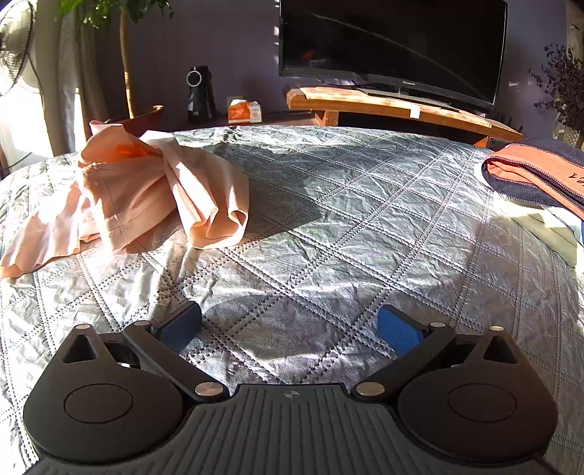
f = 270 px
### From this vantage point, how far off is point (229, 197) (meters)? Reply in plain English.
Point (229, 197) lies at roughly 0.202 m from the camera.

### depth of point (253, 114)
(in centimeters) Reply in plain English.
In camera coordinates, point (253, 114) has a depth of 95.1 cm.

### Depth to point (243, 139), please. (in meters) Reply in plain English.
Point (243, 139) appears at a camera distance of 0.397 m.

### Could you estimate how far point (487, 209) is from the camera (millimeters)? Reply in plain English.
The depth of point (487, 209) is 259 mm.

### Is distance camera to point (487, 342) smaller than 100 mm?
yes

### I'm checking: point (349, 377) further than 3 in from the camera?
yes

